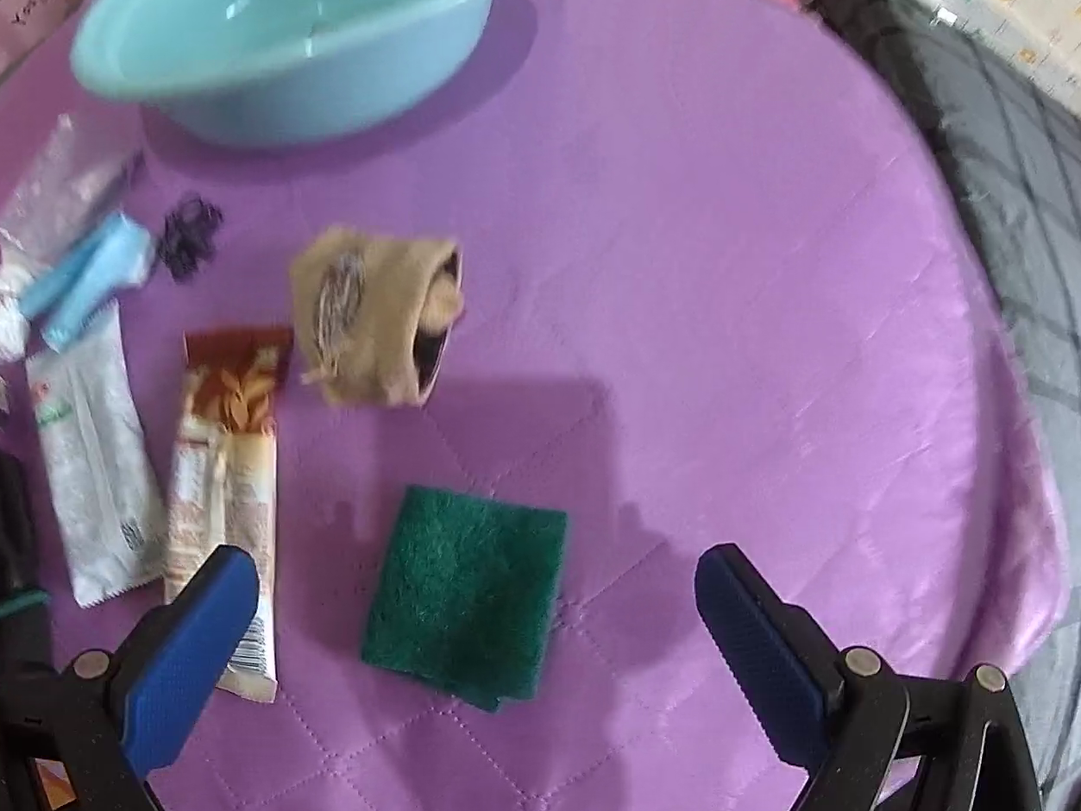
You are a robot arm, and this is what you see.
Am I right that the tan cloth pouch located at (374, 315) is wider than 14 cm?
no
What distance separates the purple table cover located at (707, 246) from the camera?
228 mm
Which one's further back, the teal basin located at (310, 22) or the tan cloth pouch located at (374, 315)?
the teal basin
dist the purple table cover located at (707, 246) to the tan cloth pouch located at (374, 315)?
156 mm
